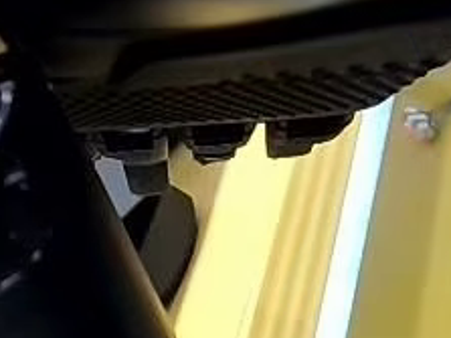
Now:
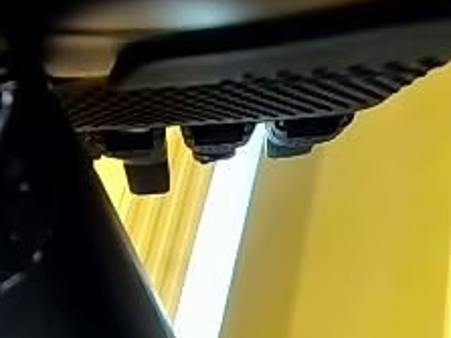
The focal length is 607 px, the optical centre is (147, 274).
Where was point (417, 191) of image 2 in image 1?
out of view
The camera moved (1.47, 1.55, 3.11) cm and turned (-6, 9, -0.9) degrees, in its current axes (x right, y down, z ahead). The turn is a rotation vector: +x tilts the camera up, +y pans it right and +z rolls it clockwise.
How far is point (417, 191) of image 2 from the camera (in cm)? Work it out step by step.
Same point in image 1: out of view, so can't triangulate
Estimated depth ≈ 62.7 cm
